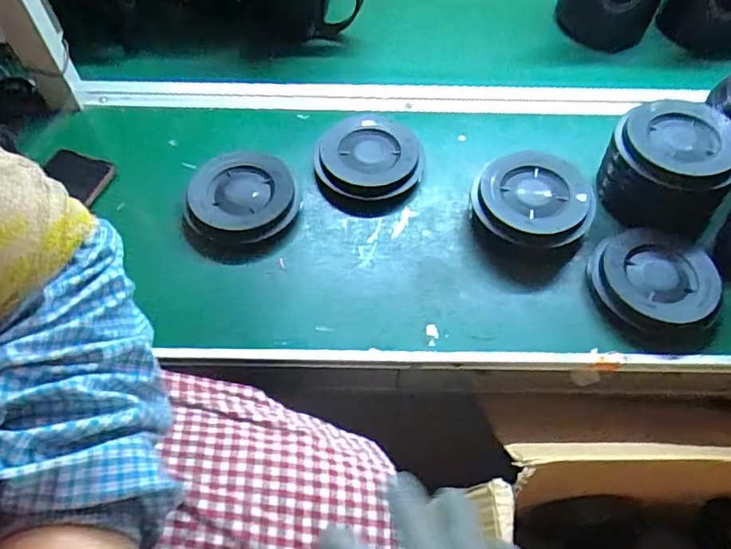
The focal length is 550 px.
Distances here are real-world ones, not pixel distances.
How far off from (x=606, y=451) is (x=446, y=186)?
0.315 m

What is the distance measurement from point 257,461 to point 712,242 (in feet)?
1.735

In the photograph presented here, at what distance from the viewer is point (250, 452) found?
0.374 m

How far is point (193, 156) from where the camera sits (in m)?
0.630

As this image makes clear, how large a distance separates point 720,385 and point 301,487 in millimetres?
522

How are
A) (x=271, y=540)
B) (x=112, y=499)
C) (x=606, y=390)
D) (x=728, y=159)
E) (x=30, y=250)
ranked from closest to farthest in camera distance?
(x=112, y=499) → (x=30, y=250) → (x=271, y=540) → (x=728, y=159) → (x=606, y=390)

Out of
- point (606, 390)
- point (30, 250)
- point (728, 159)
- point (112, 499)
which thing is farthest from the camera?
point (606, 390)

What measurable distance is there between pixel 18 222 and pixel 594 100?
67.1 centimetres

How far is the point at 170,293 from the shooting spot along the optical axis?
54.9 centimetres

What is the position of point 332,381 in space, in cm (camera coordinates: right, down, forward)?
(-3.9, 12.6, 64.7)

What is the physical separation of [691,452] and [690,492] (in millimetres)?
141

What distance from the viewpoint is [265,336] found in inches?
20.32

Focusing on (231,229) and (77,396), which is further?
(231,229)

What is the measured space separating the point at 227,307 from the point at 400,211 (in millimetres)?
208

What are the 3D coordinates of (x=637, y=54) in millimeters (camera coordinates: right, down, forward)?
(388, -314, 784)

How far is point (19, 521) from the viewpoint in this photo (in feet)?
0.761

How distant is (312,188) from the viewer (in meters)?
0.613

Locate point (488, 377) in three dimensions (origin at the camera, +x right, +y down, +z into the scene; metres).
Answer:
(0.141, 0.118, 0.626)

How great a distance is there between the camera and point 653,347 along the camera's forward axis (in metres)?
0.514

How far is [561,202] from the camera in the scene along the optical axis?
0.551m

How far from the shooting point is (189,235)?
56.0 centimetres

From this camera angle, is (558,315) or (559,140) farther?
(559,140)

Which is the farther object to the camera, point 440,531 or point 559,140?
point 559,140
